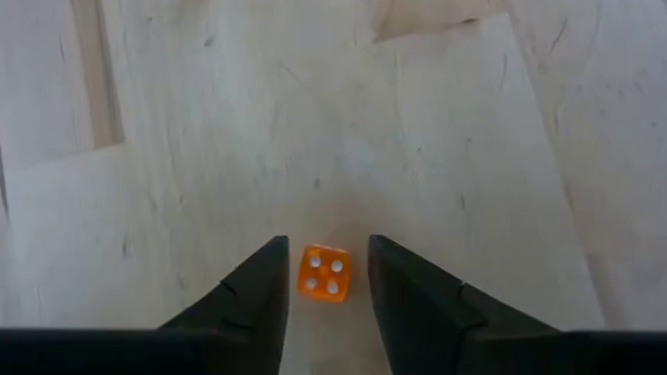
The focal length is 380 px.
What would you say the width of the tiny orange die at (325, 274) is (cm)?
1.5 centimetres
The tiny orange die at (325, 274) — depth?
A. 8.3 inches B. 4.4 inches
B.
